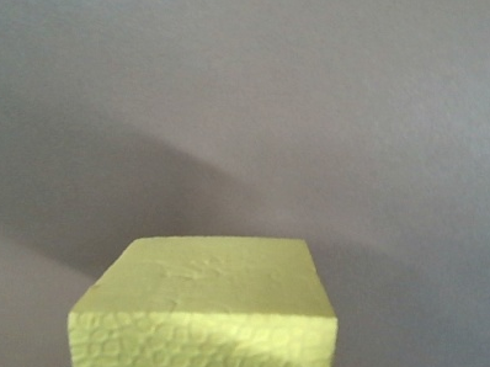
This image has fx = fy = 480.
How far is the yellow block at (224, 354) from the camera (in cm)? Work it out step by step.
Real size ≈ 5.9 cm
Edges: (72, 354), (333, 354)
Apparent size = 333 − 72 = 261 px
Distance = focal length × real size ÷ apparent size = 480 × 5.9 ÷ 261 = 10.9 cm
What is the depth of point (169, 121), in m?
0.218
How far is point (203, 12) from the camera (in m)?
0.206
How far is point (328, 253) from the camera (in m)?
0.229
